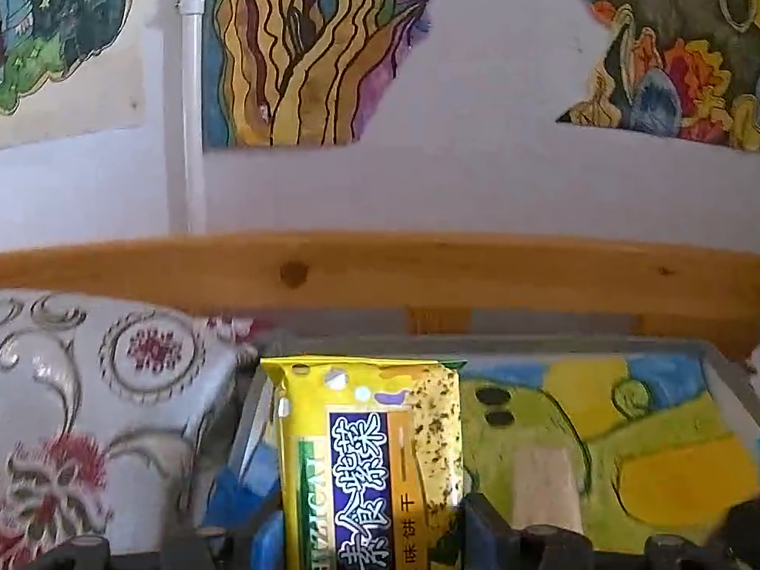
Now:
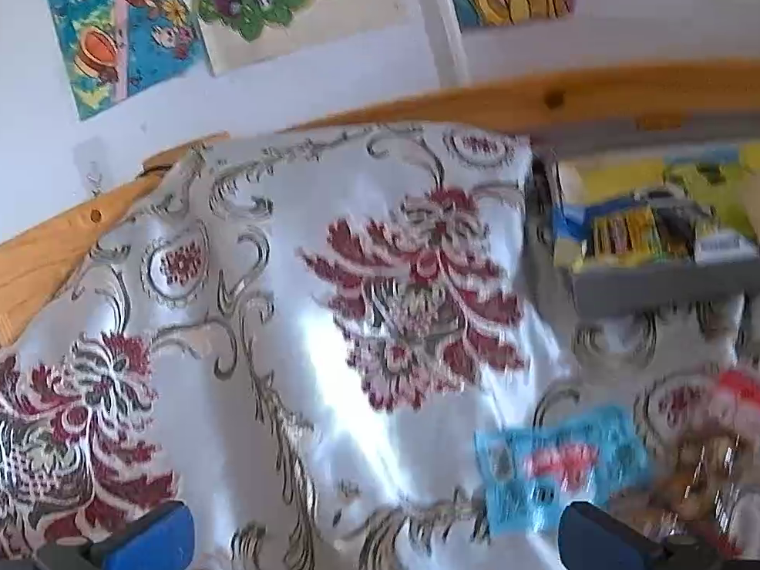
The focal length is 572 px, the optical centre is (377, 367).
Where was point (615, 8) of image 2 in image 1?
[419, 141]
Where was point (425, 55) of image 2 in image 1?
[156, 177]
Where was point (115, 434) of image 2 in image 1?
out of view
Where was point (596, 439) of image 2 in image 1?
out of view
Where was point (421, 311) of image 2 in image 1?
out of view
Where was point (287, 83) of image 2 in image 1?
[1, 187]
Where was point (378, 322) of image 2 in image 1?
out of view
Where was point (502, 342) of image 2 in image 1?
out of view
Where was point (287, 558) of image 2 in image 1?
out of view
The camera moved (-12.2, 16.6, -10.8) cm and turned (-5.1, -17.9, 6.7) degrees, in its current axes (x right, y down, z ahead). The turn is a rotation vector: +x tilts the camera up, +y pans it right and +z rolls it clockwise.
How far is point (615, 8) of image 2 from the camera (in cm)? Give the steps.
In image 1: (419, 141)
Lens distortion: too large to triangulate
Depth ≈ 50.1 cm
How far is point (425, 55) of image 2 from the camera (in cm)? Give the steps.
In image 1: (156, 177)
Lens distortion: too large to triangulate
Depth ≈ 58.4 cm
